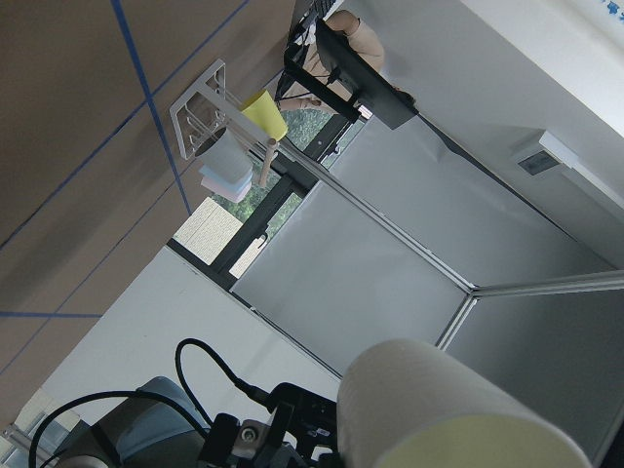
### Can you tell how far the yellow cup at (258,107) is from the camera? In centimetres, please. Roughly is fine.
About 80 cm.

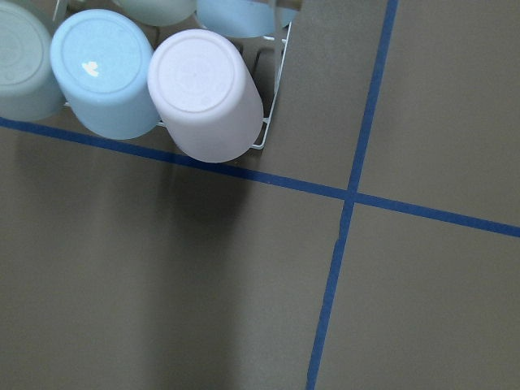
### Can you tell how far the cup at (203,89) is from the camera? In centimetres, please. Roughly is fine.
About 22 cm.

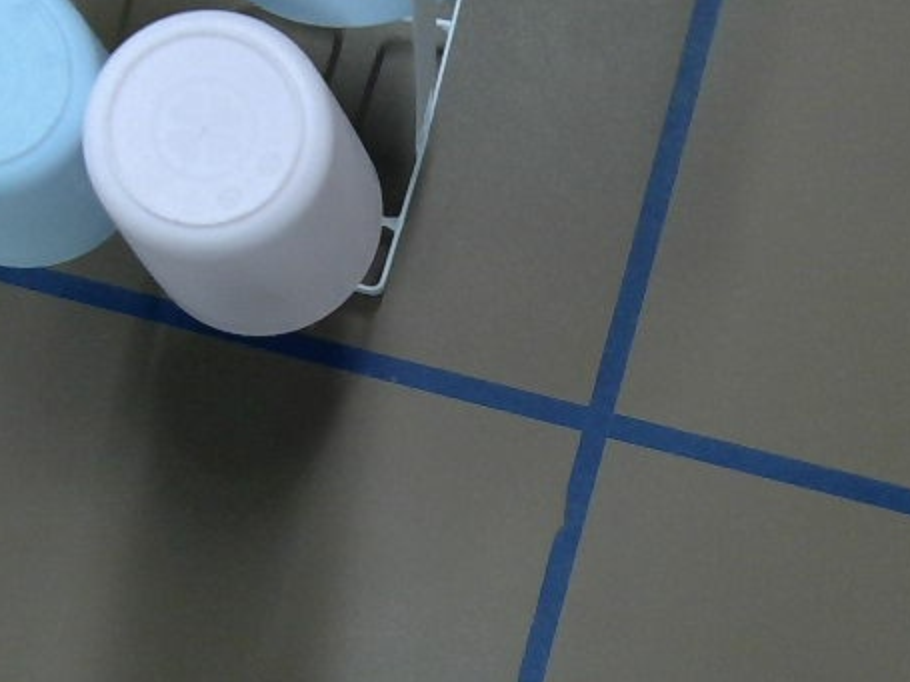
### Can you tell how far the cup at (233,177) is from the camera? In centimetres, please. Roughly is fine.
About 21 cm.

